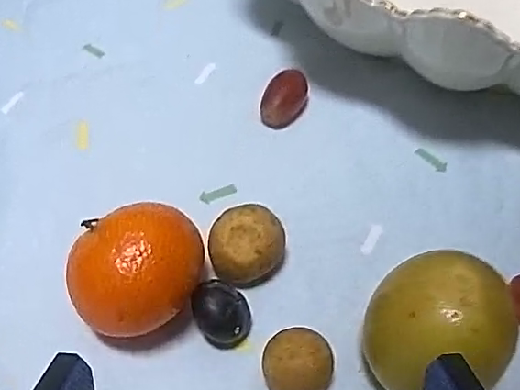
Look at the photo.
Input: Excluding the object nearer the right edge of the view, which one remains, the mandarin at (134, 268) or the dark grape at (221, 312)?
Output: the mandarin
Input: If the small brown fruit at (247, 243) and the yellow-green round fruit at (439, 326) are sorted by x with reverse=True, which ends up last, the yellow-green round fruit at (439, 326) or the small brown fruit at (247, 243)?
Output: the small brown fruit
Input: If the mandarin at (134, 268) had been mistakenly moved to exactly where the yellow-green round fruit at (439, 326) is, which way would it need to go back in the image, left or right?
Output: left
